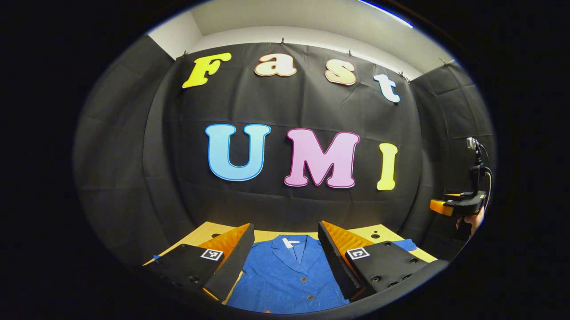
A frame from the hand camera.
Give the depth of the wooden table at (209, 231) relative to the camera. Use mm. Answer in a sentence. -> From the lens, the wooden table at (209, 231) is about 633 mm away.
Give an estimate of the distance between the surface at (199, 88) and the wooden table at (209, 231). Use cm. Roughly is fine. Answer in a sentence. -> Going straight from the surface at (199, 88) to the wooden table at (209, 231) covers 96 cm.
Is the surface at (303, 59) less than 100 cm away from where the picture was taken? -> yep
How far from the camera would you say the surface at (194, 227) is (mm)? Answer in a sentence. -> The surface at (194, 227) sits 766 mm from the camera.
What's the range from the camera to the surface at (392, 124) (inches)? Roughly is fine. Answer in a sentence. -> Seen from the camera, the surface at (392, 124) lies at a depth of 27 in.
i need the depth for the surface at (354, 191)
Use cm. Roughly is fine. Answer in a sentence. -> The camera sees the surface at (354, 191) at a depth of 69 cm.
